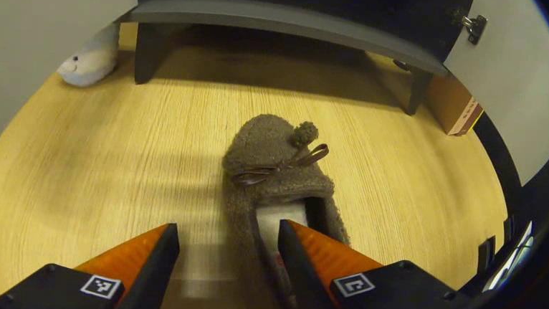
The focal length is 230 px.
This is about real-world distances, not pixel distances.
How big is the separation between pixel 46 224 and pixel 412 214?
371 mm

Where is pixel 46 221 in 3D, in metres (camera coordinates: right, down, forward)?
(-0.191, 0.080, 0.117)

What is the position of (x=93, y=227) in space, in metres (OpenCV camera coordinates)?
(-0.141, 0.075, 0.136)

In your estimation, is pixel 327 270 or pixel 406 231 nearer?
pixel 327 270

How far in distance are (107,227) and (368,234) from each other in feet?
0.765

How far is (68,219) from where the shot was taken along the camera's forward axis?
12.9 centimetres

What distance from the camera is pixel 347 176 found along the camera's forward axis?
236mm

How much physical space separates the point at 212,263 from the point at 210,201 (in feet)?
0.196

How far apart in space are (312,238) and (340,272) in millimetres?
39

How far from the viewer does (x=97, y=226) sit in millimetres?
138

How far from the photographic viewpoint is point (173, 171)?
187mm

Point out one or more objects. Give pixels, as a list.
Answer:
- pale plush toy (87, 67)
- small box (456, 106)
- wooden floor (91, 167)

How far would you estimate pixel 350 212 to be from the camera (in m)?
0.212

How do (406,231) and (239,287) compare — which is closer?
(239,287)

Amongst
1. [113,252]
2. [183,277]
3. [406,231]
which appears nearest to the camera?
[113,252]

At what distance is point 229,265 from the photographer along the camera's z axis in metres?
0.157

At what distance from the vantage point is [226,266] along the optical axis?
0.156 metres

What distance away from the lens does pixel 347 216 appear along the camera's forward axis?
0.685 ft
